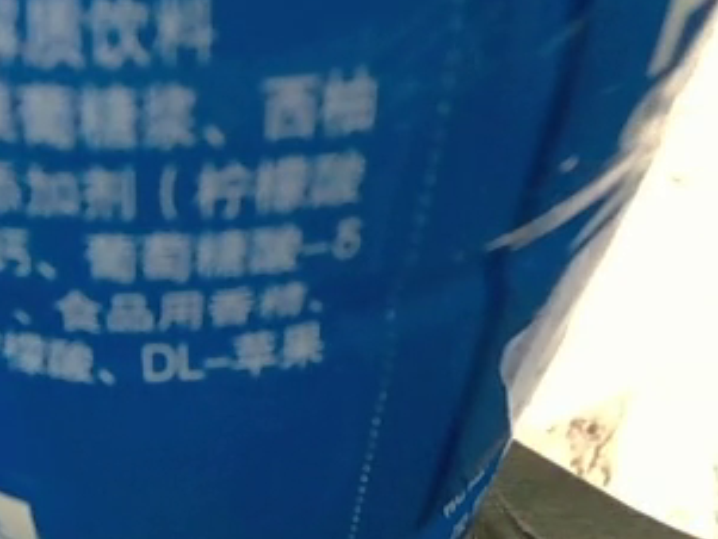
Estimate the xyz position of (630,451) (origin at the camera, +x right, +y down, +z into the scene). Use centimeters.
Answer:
(7.2, 4.9, 26.1)

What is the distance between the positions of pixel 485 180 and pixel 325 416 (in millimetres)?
17

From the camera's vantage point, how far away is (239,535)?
62mm

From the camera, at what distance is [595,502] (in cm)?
9.4

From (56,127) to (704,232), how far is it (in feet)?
0.84

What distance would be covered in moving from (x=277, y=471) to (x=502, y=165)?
24 mm

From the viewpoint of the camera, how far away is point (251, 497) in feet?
0.20

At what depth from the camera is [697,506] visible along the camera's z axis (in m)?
0.26

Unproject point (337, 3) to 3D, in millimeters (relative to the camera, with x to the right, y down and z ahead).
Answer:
(-1, -12, 43)

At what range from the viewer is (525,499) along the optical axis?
0.09m

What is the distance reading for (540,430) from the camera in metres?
0.26

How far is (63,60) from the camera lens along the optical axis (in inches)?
1.63

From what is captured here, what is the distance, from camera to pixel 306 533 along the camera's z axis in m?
0.07

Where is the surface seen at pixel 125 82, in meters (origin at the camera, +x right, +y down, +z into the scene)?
(-0.011, -0.009, 0.042)

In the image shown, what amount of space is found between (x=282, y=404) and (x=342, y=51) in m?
0.02

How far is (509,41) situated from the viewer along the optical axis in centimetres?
4.8

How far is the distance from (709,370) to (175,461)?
0.768 ft
